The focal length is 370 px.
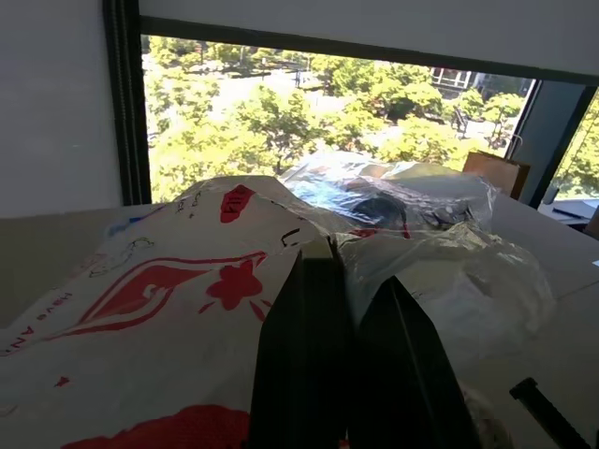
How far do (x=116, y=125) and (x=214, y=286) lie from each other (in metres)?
0.68

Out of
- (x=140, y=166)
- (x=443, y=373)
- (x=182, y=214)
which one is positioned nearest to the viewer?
(x=443, y=373)

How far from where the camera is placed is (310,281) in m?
0.07

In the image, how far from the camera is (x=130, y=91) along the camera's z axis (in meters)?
0.66

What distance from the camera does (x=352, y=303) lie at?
0.07m

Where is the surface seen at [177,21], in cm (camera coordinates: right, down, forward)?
(-21.4, -35.9, 64.0)

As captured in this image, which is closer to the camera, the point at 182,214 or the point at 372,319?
the point at 372,319

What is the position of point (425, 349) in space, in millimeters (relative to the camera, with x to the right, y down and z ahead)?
(21, 21, 62)

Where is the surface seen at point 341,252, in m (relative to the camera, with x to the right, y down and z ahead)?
(0.009, 0.006, 0.084)

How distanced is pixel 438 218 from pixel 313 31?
0.47 m

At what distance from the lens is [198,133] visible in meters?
0.96

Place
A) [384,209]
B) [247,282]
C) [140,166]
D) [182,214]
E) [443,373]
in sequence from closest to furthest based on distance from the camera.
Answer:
[443,373]
[247,282]
[182,214]
[384,209]
[140,166]

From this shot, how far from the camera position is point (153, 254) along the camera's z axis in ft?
0.55

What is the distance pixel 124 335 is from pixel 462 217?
522 mm

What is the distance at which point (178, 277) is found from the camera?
150mm

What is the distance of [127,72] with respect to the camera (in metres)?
0.64

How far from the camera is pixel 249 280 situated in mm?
131

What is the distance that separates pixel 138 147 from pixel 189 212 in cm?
64.1

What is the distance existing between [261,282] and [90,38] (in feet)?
2.17

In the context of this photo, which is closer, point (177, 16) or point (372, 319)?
point (372, 319)

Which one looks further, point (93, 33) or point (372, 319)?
point (93, 33)

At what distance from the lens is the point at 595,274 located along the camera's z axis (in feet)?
1.82

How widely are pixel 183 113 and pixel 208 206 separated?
833 millimetres
